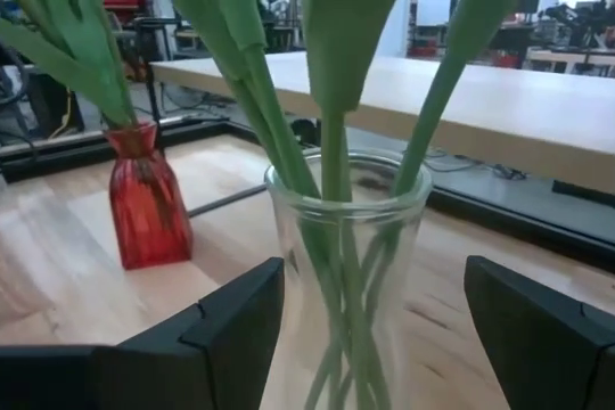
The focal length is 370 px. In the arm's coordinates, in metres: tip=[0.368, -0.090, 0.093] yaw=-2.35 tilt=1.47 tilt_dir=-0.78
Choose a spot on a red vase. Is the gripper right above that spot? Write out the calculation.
Red vase: at (153, 228)
Where the gripper would land: (376, 268)
Error right in the picture ≈ -0.157 m
Error up in the picture ≈ 0.161 m
Picture right, in the arm's axes = (cos(yaw), sin(yaw)) = (cos(-2.35), sin(-2.35)) = (-0.703, -0.711)
Picture up, in the arm's axes = (-sin(yaw), cos(yaw)) = (0.711, -0.703)
Move = error right * picture right + error up * picture up = -0.157 * (-0.703, -0.711) + 0.161 * (0.711, -0.703) = (0.225, -0.002) m
Target = tip + move = (0.368, -0.090) + (0.225, -0.002) = (0.593, -0.092) m
Length of the move = sqrt(0.225^2 + (-0.002)^2) = 0.225 m
Lined up (within 0.02 m)? 0.225 >= 0.02, so no
